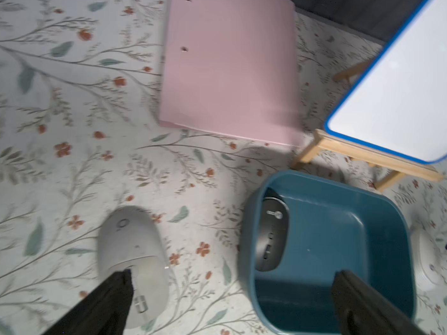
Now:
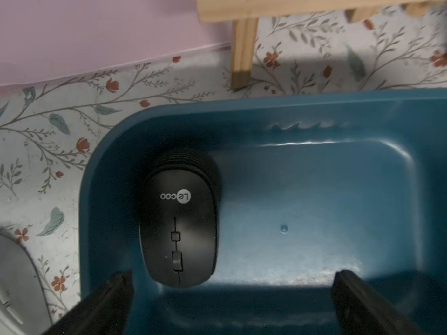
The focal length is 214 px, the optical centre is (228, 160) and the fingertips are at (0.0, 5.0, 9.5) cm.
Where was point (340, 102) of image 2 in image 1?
[346, 188]
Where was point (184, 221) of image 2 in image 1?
[276, 228]
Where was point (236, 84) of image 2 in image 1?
[294, 167]
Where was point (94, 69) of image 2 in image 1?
[229, 134]
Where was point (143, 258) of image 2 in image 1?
[255, 246]
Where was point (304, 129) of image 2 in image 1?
[325, 198]
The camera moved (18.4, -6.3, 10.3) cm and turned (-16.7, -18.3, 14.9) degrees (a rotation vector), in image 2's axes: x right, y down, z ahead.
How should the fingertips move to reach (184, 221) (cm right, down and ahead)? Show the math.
Same point in image 1: (276, 228)
Lens distortion: small
With the camera's turn undone = (276, 228) rotated by (16.7, 18.3, -14.9) degrees = (362, 143)
Parallax in x = 362 - 184 = 178 px
Pixels from centre = 362 - 228 = 134 px
Depth = (focal length · move right - pixels from centre · move ahead) / parallax = (214 · 18.4 - 134 · 10.3) / 178 = (3937.6 - 1380.2) / 178 = 2557.4 / 178 = 14.4 cm
Right of the camera ≈ -3.0 cm
Down from the camera ≈ 3.9 cm
From the fingertips = (right, down, depth) - fingertips = (-3.0, 3.9, 14.4) - (0.0, 5.0, 9.5) = (-3.0, -1.1, 4.9) cm
Between the fingers? no
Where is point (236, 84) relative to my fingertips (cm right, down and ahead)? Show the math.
Same point in image 1: (294, 167)
Lens distortion: small
With the camera's turn undone = (294, 167) rotated by (16.7, 18.3, -14.9) degrees = (376, 67)
Parallax in x = 376 - 236 = 140 px
Pixels from centre = 376 - 228 = 148 px
Depth = (focal length · move right - pixels from centre · move ahead) / parallax = (214 · 18.4 - 148 · 10.3) / 140 = (3937.6 - 1524.4) / 140 = 2413.2 / 140 = 17.2 cm
Right of the camera ≈ 0.6 cm
Down from the camera ≈ -5.7 cm
From the fingertips = (right, down, depth) - fingertips = (0.6, -5.7, 17.2) - (0.0, 5.0, 9.5) = (0.6, -10.7, 7.7) cm
Between the fingers? no
